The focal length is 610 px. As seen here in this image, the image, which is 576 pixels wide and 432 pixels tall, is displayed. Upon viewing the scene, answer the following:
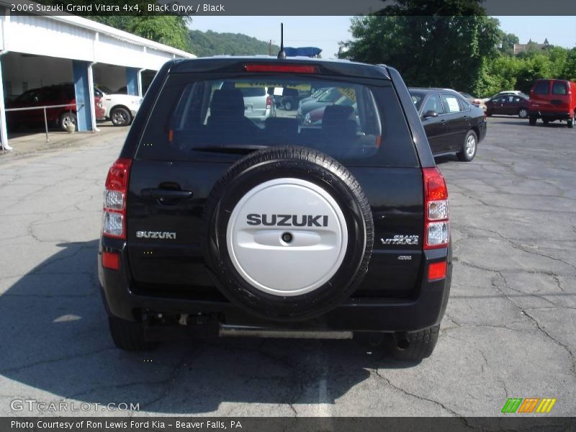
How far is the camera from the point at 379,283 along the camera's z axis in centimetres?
323

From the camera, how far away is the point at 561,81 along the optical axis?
26.0 meters

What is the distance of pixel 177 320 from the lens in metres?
3.37

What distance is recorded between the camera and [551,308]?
493 cm

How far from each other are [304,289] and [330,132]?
0.93 m

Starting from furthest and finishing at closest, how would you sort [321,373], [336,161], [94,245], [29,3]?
1. [29,3]
2. [94,245]
3. [321,373]
4. [336,161]

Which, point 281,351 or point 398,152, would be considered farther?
point 281,351

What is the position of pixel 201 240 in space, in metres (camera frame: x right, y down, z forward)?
(-0.43, 0.12, 3.00)

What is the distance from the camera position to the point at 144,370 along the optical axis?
148 inches

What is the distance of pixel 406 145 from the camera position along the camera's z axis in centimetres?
326

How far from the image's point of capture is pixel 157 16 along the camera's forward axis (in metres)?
50.5

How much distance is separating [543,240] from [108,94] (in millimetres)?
20395

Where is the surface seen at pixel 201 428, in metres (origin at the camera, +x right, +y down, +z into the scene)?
(-0.45, 1.11, 3.15)

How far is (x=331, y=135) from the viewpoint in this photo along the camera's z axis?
3350mm

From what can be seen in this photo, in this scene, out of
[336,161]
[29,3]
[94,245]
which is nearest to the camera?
[336,161]

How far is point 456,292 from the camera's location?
523 cm

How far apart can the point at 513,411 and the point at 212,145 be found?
221 centimetres

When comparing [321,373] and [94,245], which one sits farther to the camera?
[94,245]

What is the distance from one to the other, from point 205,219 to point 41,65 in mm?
29455

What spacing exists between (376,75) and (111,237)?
1.73 metres

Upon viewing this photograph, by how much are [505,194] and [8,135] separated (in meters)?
17.0

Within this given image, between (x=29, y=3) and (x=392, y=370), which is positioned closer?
(x=392, y=370)

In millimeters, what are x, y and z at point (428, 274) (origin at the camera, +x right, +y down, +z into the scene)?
(749, 314, 3236)
